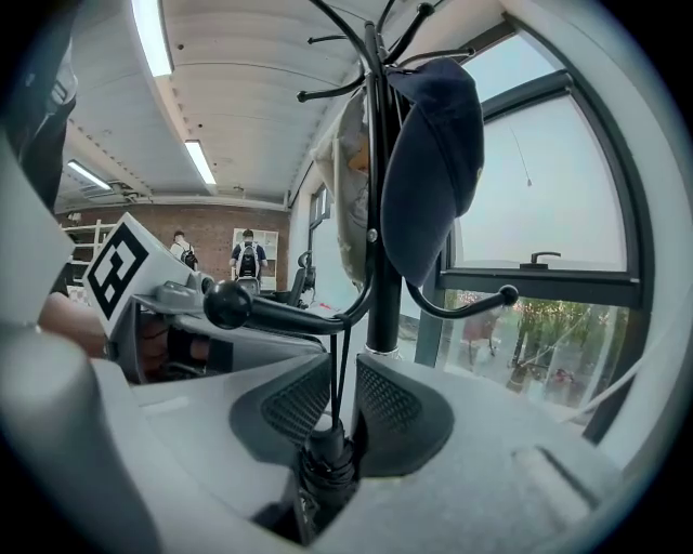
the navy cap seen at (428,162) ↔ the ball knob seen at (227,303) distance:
6 in.
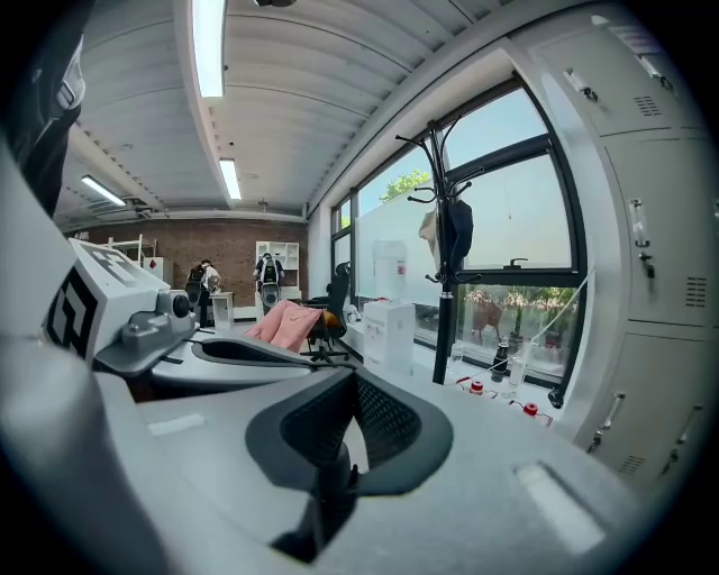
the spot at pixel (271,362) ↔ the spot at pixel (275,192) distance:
157 in.
